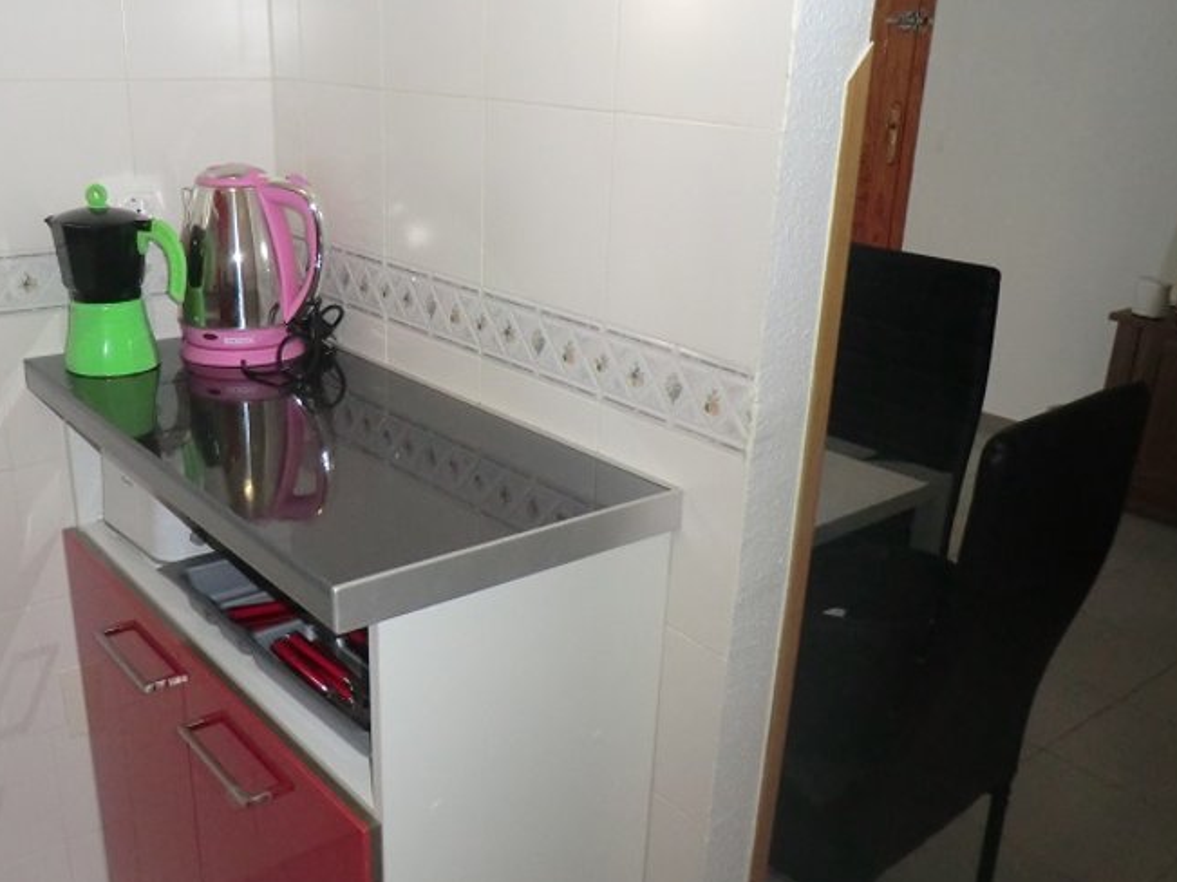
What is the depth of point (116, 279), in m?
1.349
